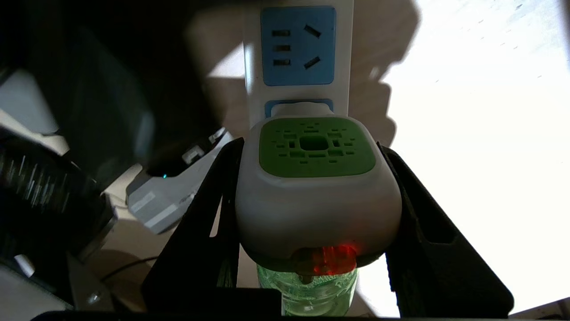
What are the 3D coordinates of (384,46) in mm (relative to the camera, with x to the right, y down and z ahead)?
(54, -64, 159)

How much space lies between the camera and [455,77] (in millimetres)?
163

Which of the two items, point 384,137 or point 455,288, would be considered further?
point 384,137

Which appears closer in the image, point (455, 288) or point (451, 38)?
point (455, 288)

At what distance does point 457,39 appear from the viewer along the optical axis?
15.5 cm

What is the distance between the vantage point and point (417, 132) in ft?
0.586

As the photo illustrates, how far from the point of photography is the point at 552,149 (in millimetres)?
181

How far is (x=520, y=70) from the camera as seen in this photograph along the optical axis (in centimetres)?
16.1

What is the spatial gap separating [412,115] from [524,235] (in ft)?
0.440

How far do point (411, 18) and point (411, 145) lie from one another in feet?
0.245

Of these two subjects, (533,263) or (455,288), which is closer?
(455,288)

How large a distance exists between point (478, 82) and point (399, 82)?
1.78 inches

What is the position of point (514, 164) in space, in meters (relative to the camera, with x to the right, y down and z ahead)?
(0.149, 0.002, 0.185)

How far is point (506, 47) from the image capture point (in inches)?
6.11

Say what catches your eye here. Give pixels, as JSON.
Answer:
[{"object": "power strip", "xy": [297, 44]}]

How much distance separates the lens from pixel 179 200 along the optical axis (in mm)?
885

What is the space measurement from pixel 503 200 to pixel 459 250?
168mm

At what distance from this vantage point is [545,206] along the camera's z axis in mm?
199
